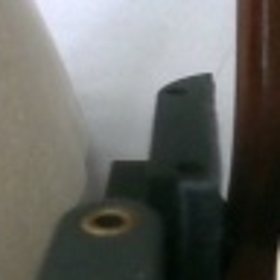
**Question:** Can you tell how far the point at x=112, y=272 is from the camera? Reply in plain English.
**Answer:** The depth of the point at x=112, y=272 is 0.071 m.

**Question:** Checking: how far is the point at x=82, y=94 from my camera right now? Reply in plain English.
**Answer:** The point at x=82, y=94 has a depth from the camera of 0.301 m.

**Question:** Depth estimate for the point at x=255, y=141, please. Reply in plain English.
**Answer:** The point at x=255, y=141 appears at a camera distance of 0.096 m.

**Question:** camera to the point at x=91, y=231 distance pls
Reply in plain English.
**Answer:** Seen from the camera, the point at x=91, y=231 lies at a depth of 0.080 m.

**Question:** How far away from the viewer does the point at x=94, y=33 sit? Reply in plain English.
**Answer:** The camera depth at the point at x=94, y=33 is 0.322 m.

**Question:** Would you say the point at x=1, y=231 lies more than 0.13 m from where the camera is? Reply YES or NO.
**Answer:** YES

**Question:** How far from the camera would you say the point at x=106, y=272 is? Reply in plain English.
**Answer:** The distance between the camera and the point at x=106, y=272 comes out to 0.071 m.

